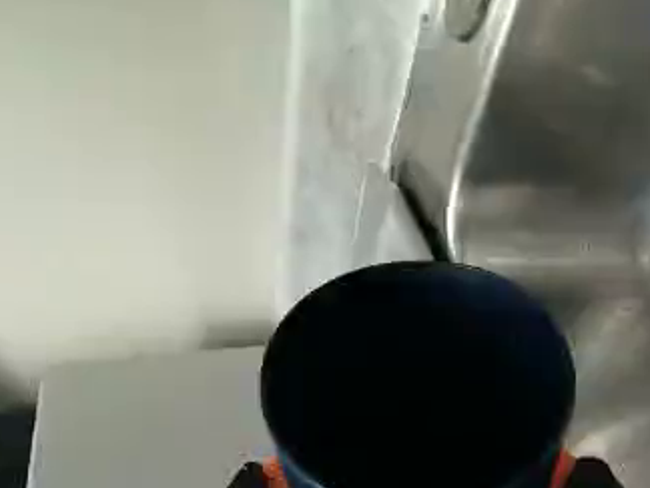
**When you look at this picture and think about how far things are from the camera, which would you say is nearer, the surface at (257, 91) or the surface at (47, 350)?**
The surface at (257, 91) is the nearer one.

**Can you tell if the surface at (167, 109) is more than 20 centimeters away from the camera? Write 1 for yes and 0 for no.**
1

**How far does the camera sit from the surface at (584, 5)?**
It's about 29.0 centimeters away.

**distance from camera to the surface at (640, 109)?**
Roughly 32.8 centimeters from the viewpoint.

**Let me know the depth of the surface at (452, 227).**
36.3 centimeters, roughly.

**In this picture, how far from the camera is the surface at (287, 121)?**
Estimated at 46.4 centimeters.

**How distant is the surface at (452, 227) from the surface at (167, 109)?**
About 25.8 centimeters, straight-line.

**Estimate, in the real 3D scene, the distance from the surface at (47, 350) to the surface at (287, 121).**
Best guess: 38.5 centimeters.

